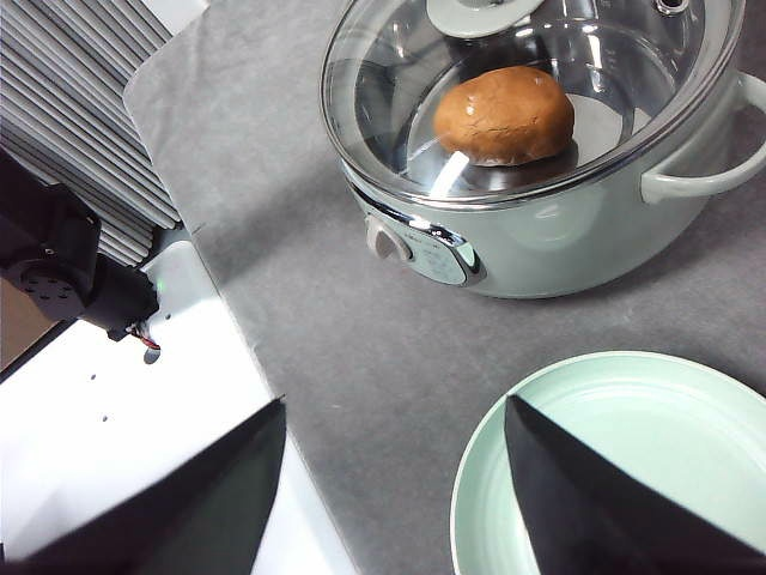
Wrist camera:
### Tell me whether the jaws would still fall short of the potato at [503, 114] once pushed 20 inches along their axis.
Nope

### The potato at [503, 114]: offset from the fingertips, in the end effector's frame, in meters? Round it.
right 0.07; up 0.05; forward 0.25

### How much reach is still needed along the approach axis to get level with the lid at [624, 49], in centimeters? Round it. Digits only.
30

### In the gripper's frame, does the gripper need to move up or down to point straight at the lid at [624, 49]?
up

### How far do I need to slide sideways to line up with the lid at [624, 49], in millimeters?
right 157

